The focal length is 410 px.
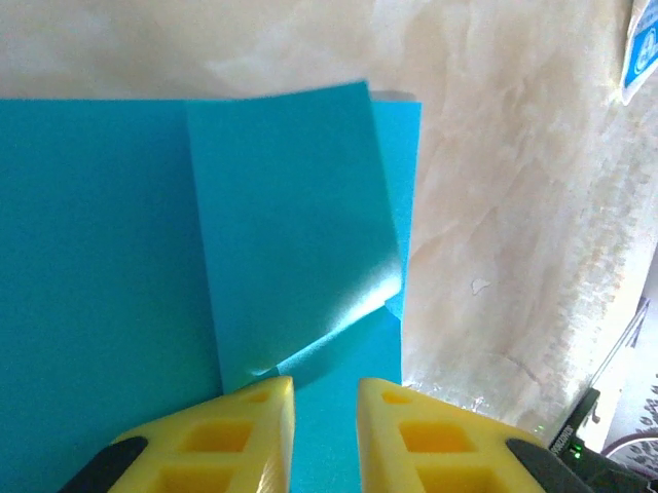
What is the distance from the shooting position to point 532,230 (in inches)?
7.06

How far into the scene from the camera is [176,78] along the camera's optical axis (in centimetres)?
6.1

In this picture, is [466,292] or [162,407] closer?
[162,407]

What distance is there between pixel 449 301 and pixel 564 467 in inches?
3.45

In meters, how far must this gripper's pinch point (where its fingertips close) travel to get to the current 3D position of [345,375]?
0.012

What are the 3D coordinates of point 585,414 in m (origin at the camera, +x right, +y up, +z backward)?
(0.261, -0.163, -0.396)

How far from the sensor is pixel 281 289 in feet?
0.268

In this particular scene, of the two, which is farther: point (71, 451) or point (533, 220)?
point (533, 220)

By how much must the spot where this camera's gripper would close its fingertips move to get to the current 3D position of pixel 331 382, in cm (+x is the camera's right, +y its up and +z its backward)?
(0.1, 0.1, -0.7)

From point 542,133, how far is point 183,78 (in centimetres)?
14.6

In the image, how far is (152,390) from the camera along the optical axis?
0.227 ft

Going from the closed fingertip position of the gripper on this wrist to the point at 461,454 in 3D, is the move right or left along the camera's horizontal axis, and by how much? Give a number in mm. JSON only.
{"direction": "right", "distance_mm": 20}

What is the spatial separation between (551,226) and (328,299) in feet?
0.503

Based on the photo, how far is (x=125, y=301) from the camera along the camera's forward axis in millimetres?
63

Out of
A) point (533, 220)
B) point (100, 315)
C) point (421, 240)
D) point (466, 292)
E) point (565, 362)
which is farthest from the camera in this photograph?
point (565, 362)

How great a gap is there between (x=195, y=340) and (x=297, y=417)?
0.120 feet

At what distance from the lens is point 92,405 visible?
0.063m

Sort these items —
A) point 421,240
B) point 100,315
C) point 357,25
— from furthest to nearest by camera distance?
point 421,240 > point 357,25 > point 100,315

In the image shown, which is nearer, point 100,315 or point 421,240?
point 100,315

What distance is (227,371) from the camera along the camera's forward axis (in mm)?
78

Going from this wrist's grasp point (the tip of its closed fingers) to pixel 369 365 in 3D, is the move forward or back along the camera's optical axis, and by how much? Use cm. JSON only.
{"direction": "forward", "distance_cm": 1.8}

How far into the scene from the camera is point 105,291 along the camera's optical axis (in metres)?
0.060

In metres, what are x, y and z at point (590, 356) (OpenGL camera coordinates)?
(0.249, -0.099, -0.371)

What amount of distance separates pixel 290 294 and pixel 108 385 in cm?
3.6

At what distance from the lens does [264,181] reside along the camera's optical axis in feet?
0.239

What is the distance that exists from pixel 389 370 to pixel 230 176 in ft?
0.259

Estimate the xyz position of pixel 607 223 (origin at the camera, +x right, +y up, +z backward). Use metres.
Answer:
(0.194, 0.018, -0.272)
